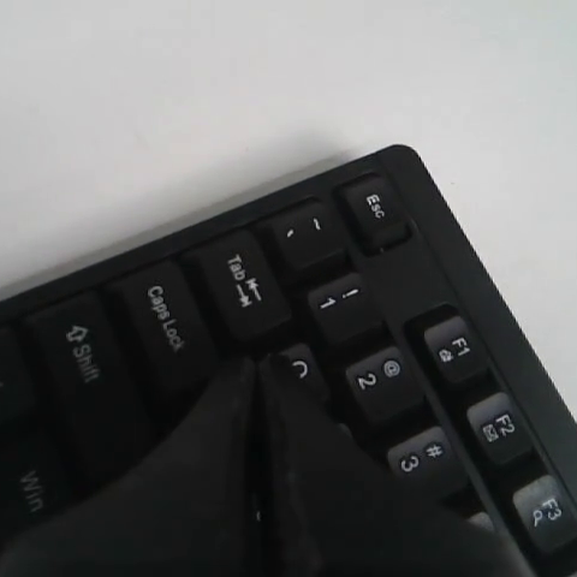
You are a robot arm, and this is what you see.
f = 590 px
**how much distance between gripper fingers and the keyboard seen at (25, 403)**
Approx. 0.048 m

